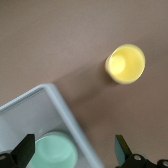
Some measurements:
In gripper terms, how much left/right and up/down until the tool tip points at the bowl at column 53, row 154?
0.078 m to the left; 0.153 m down
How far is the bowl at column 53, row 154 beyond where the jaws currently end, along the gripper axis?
0.208 m
